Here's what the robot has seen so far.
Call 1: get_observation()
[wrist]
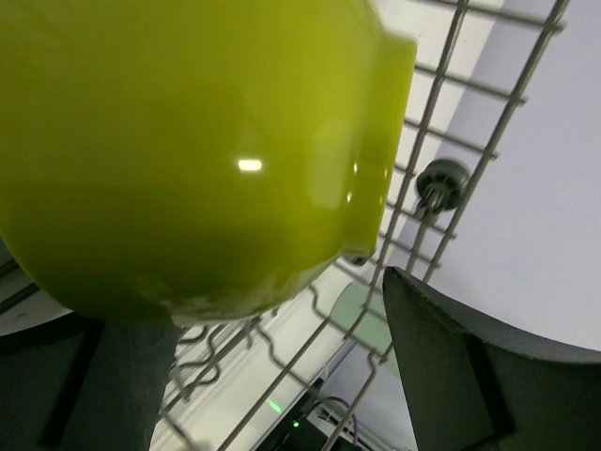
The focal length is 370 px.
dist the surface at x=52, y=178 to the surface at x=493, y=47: 61 centimeters
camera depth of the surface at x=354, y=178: 10 centimeters
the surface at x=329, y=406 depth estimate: 65 centimeters
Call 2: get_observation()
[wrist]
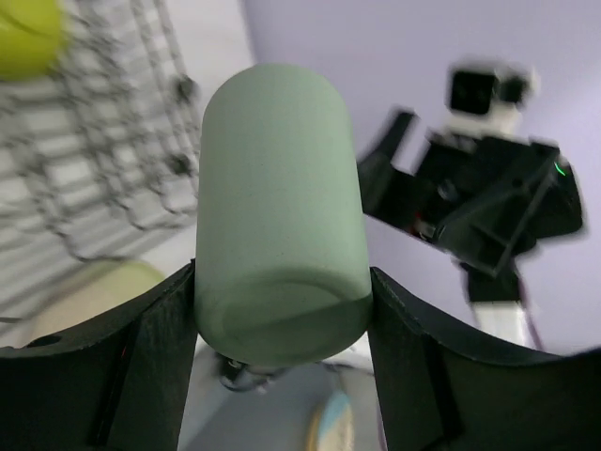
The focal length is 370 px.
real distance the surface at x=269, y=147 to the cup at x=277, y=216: 3 centimeters
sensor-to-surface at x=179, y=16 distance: 58 centimeters
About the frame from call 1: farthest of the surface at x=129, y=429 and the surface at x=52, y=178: the surface at x=129, y=429
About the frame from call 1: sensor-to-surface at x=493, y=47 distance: 52 centimeters
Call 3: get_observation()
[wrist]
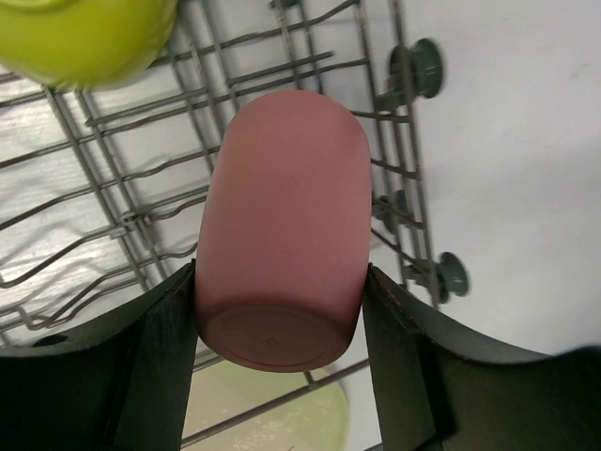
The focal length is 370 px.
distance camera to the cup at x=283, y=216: 12 centimeters
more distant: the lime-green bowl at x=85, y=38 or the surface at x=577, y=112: the surface at x=577, y=112
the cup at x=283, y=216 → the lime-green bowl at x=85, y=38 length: 13 centimeters
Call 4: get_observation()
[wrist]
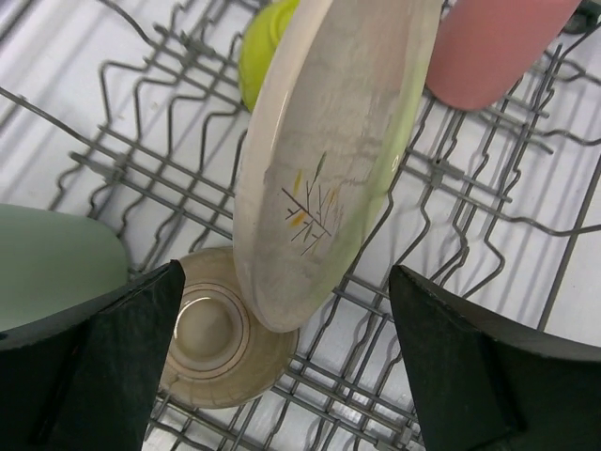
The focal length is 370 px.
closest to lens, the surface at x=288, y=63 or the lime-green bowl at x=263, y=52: the surface at x=288, y=63
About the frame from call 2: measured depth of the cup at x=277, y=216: 12 centimeters
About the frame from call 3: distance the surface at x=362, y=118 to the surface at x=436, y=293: 13 centimeters
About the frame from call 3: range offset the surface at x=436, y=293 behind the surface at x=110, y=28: 5 centimeters
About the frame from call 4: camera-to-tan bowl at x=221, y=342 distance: 21 centimeters
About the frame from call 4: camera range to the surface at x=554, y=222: 31 centimeters
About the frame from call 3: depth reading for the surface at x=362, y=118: 27 centimeters
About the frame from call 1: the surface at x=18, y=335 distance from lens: 8 centimeters
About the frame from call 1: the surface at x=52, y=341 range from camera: 7 centimeters
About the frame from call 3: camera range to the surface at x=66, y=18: 15 centimeters
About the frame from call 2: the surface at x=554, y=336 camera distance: 76 centimeters
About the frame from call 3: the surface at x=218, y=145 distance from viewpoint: 24 centimeters
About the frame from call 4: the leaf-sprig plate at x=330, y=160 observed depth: 16 centimeters
